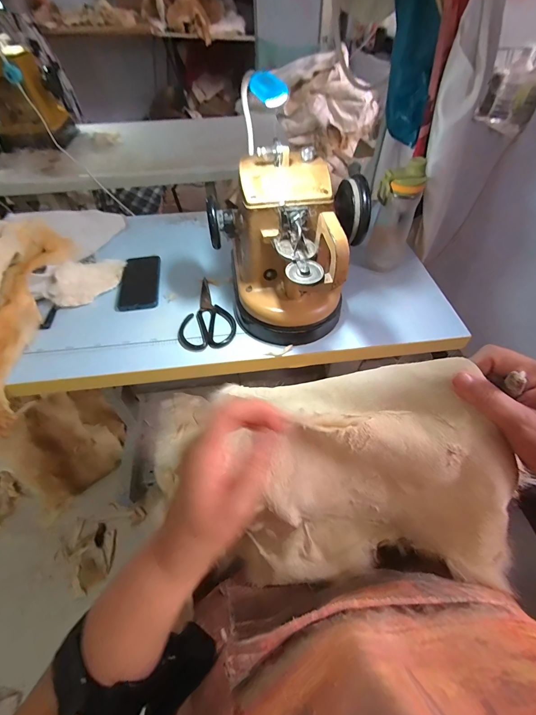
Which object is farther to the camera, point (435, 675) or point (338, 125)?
point (338, 125)

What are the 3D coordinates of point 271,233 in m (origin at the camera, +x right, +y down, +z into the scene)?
(0.006, -0.190, 0.479)

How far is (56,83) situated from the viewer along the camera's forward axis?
3.499ft

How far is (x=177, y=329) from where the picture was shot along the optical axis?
585 mm

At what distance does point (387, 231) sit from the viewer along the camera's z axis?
655mm

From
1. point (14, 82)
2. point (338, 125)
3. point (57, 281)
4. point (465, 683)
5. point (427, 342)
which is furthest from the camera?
point (338, 125)

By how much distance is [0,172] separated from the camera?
95.4 centimetres

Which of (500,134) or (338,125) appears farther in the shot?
(338,125)

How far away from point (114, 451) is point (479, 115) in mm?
1717

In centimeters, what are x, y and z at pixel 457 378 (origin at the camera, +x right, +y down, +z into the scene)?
(16.4, 1.9, 26.8)

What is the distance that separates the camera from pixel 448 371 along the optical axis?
282 mm

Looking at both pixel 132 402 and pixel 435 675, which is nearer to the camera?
pixel 435 675

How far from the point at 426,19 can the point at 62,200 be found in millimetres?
1103

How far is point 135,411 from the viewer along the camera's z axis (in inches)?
47.23

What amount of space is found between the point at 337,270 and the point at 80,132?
4.397ft

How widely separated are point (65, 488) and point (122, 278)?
79.1 cm

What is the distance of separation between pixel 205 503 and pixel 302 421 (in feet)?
0.38

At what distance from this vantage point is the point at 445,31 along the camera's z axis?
492 mm

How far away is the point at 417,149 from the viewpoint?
59.0 centimetres

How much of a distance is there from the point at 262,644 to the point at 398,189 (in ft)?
2.13

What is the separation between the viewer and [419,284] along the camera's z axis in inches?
25.72

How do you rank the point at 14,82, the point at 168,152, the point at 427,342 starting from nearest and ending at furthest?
1. the point at 427,342
2. the point at 14,82
3. the point at 168,152

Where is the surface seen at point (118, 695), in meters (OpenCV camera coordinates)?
(-0.102, 0.231, 0.213)
